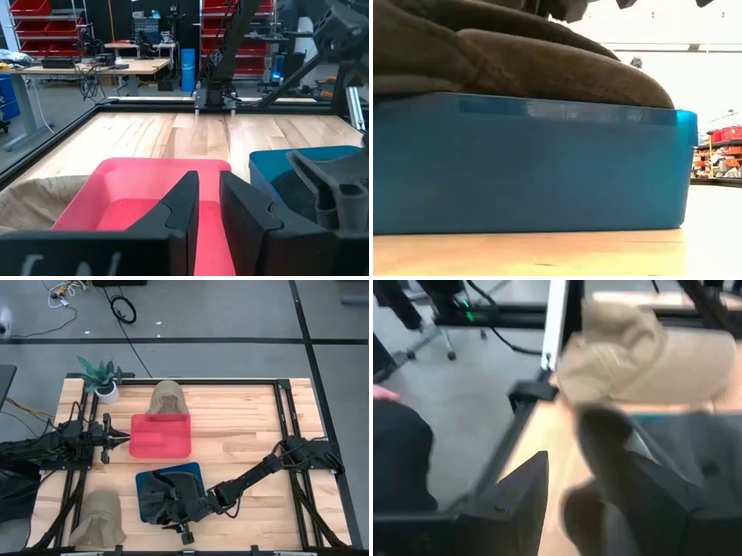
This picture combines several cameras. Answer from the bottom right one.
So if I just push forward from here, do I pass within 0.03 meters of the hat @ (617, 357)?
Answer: No.
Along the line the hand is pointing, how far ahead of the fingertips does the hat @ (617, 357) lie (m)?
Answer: 0.196 meters.
